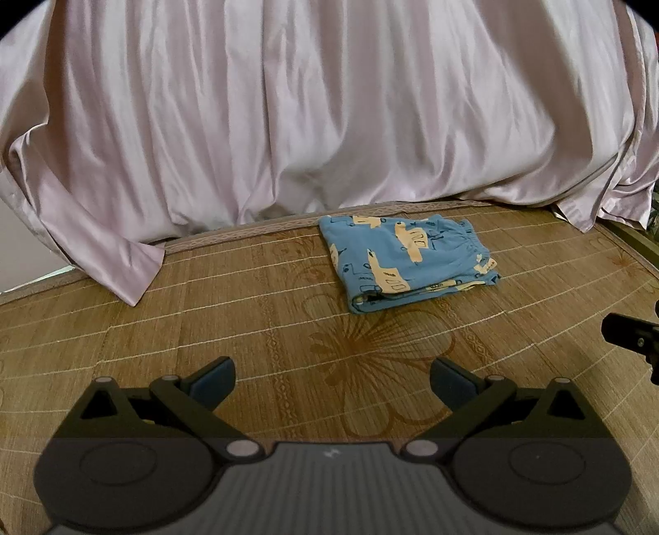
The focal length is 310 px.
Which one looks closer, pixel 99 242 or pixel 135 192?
pixel 99 242

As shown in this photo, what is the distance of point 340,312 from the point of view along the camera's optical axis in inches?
12.83

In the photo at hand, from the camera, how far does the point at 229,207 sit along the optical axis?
50.3 centimetres

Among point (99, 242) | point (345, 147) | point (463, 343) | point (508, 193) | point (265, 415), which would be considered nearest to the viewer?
point (265, 415)

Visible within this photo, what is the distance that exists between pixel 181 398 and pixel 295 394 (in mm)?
177

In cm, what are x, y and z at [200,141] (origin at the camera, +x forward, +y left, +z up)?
(42.0, 21.4, 23.2)

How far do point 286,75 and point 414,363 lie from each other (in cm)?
42.4

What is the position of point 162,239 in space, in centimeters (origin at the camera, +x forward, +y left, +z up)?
(47.0, 29.9, 7.9)

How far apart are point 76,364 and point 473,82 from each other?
0.74 metres

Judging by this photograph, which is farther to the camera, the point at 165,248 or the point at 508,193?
the point at 508,193

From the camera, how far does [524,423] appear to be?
60 millimetres

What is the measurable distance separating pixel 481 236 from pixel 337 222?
0.24 meters

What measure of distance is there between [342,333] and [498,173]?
45.0cm

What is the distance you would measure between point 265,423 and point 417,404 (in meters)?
0.12

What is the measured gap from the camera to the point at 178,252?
0.44 m

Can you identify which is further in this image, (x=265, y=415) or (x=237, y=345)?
(x=237, y=345)

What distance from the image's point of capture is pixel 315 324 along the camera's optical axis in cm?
31.3

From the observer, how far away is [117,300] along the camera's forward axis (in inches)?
13.81

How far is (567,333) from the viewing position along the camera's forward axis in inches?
10.82

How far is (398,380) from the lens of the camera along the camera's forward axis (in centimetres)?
25.2

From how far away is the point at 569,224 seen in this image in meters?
0.51

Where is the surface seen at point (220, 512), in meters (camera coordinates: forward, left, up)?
(0.038, 0.019, -0.039)

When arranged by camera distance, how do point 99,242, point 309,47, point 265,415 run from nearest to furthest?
point 265,415 → point 99,242 → point 309,47
